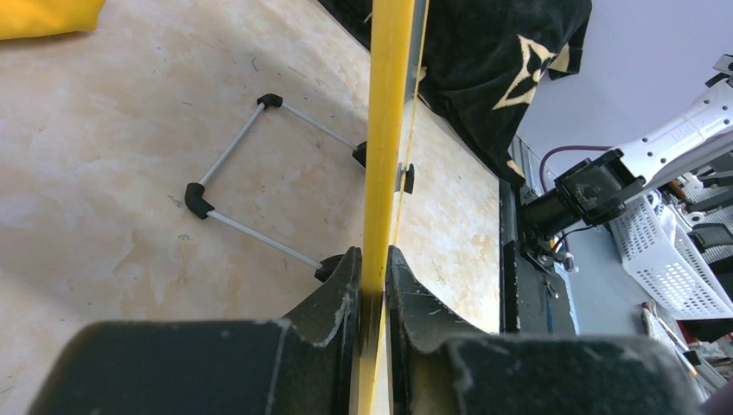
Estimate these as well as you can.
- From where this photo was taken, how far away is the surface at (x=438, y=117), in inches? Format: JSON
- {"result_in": 23.9}
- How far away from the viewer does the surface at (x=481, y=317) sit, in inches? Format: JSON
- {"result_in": 15.0}
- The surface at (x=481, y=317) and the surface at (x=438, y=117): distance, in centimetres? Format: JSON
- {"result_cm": 34.5}
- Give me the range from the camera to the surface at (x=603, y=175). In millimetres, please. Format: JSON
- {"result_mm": 499}
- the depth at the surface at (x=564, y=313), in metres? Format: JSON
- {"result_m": 0.494}
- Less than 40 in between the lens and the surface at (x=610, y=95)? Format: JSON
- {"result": true}
